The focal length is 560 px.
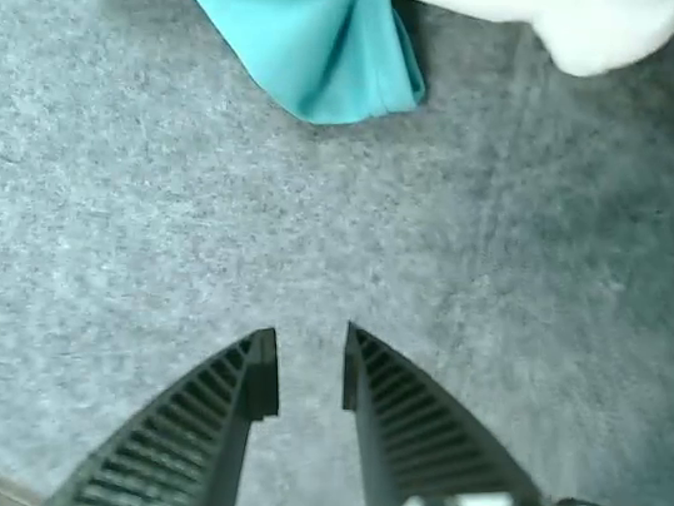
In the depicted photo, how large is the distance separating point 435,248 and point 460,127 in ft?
0.145

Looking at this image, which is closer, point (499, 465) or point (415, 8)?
point (499, 465)

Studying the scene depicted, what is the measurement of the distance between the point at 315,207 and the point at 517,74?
0.085m

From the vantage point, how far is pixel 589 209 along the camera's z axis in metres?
0.195

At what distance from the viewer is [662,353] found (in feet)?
0.635

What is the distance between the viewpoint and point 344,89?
20.8 cm

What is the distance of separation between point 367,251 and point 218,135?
0.077 m

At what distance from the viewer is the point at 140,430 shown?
3.72 inches

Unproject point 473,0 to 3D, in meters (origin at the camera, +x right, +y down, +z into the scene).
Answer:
(0.040, -0.075, 0.170)

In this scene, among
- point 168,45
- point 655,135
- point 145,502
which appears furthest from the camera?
point 168,45

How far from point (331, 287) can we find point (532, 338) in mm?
75

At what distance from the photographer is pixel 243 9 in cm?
20.0

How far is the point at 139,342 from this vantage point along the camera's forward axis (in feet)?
0.813

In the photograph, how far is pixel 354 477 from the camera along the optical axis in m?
0.226

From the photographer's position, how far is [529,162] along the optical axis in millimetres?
199

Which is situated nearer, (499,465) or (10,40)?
(499,465)

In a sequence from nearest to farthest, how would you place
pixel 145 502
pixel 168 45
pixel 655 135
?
pixel 145 502
pixel 655 135
pixel 168 45

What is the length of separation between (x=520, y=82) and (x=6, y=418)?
0.274 meters

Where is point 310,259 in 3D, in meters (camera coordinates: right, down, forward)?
(-0.010, 0.003, 0.223)

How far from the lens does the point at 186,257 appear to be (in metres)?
0.237

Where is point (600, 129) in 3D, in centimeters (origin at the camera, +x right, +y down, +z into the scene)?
(8.7, -4.1, 19.2)

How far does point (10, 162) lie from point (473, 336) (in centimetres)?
21.9

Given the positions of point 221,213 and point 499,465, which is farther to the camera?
point 221,213
